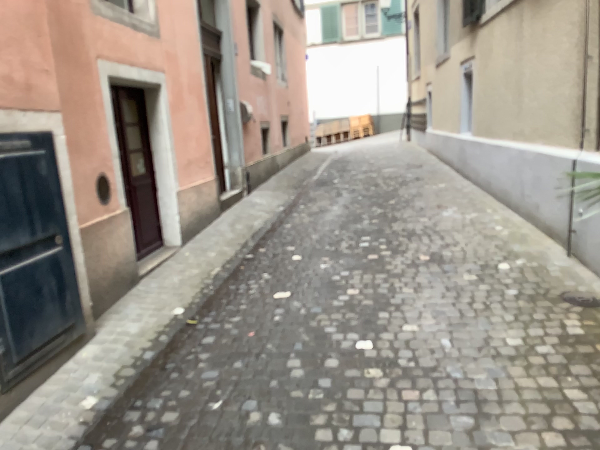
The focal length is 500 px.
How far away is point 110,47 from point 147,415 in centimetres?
284

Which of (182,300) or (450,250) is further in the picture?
(450,250)

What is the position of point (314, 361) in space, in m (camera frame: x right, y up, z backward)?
(0.11, -0.78, -2.83)

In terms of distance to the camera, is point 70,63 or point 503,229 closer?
point 70,63

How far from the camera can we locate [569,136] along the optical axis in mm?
4031

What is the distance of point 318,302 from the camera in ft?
11.9

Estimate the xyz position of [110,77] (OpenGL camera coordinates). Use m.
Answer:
(-1.52, 1.22, -4.09)

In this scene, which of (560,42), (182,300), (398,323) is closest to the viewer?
(398,323)

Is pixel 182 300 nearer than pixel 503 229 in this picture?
Yes

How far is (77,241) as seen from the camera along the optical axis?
311 cm

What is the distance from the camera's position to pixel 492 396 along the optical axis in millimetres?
2365

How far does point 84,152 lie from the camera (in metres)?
3.43

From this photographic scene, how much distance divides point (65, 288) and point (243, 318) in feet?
3.83

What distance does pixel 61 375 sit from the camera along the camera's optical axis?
282 cm

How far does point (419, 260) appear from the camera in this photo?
430cm

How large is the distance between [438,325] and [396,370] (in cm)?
59

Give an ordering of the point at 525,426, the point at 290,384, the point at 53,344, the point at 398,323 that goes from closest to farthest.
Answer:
the point at 525,426 < the point at 290,384 < the point at 53,344 < the point at 398,323

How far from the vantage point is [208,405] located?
2510 mm

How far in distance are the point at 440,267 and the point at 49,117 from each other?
10.0 feet

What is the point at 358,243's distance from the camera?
4.93m

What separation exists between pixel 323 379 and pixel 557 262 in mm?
2415

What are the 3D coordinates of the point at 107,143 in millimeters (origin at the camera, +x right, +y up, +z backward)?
(-1428, 628, -3779)

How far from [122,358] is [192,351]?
16.6 inches
